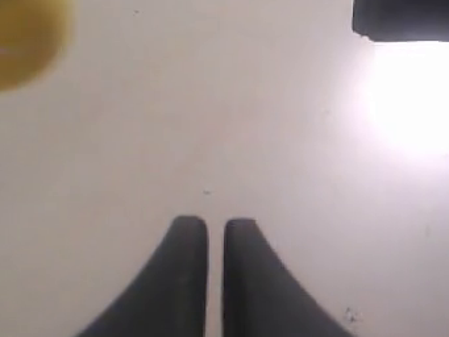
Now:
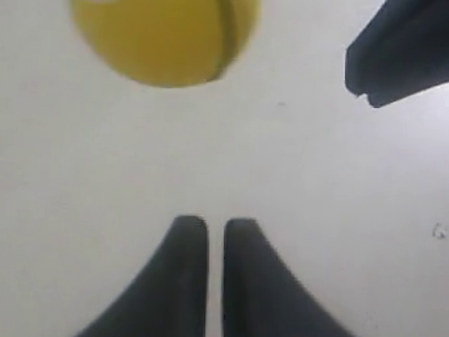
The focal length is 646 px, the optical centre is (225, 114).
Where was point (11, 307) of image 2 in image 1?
out of view
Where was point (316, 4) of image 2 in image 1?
[242, 99]
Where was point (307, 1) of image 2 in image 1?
[233, 97]
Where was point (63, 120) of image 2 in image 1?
out of view
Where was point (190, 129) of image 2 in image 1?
[115, 218]
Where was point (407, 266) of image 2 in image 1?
out of view
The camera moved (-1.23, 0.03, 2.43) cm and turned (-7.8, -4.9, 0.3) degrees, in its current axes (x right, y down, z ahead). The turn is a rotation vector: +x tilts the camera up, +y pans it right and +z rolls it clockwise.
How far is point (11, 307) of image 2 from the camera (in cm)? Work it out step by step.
Same point in image 1: out of view, so can't triangulate
Depth: about 29.9 cm
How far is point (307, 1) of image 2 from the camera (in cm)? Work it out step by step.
Same point in image 1: (233, 97)
Lens distortion: small
Corrected for the turn = (233, 97) rotated by (7.8, 4.9, -0.3) degrees = (289, 8)
Parallax in x = 289 - 307 = -18 px
Pixels from centre = 289 - 225 = 64 px
Depth = (focal length * move right - pixels from centre * move ahead) / parallax = (646 * (-1.23) - 64 * 2.43) / (-18) = (-794.58 - 155.52) / (-18) = -950.1 / (-18) = 52.8 cm
